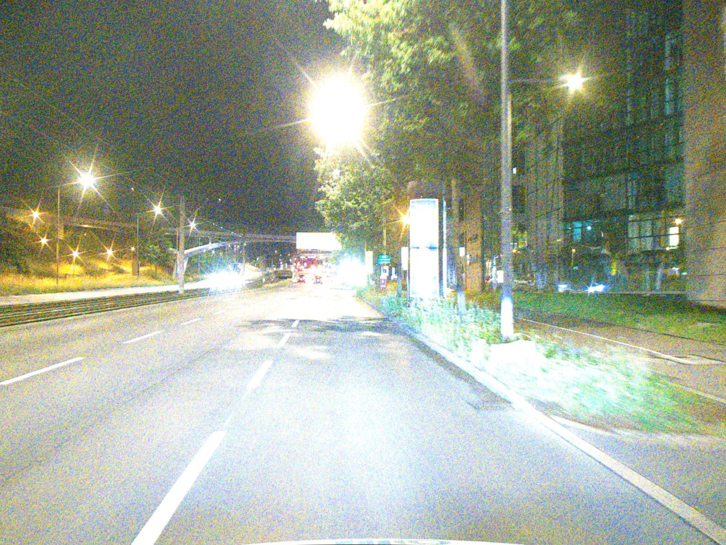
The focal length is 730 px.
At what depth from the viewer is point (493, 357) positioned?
11.2 metres

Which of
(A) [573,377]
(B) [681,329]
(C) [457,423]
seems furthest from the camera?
(B) [681,329]

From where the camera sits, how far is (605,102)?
17970 millimetres

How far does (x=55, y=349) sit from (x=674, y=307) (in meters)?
18.4

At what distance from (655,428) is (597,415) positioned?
3.13 feet

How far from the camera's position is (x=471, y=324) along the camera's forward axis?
1708 cm

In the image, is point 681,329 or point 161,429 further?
point 681,329

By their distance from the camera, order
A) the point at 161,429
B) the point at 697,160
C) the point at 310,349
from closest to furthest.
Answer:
the point at 161,429, the point at 310,349, the point at 697,160

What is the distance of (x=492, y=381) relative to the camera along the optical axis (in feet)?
34.2

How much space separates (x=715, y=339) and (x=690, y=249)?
12.6 m

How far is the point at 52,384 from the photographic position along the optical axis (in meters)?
9.46

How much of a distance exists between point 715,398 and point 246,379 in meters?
6.03

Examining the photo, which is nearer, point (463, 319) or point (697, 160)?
point (463, 319)

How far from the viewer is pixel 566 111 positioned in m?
19.3

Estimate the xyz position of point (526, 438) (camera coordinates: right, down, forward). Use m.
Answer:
(1.55, 1.50, 6.97)

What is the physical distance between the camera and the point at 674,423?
735cm

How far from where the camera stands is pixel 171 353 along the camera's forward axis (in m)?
13.7

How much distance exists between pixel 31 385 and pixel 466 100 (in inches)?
523

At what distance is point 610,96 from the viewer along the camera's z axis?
58.9 feet

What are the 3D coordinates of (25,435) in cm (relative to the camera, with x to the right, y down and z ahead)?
(-306, 140, 661)

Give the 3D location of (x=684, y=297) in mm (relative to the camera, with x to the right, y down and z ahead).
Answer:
(12090, 899, 27674)

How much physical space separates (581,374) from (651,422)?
5.85ft

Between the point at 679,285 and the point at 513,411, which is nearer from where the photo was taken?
the point at 513,411
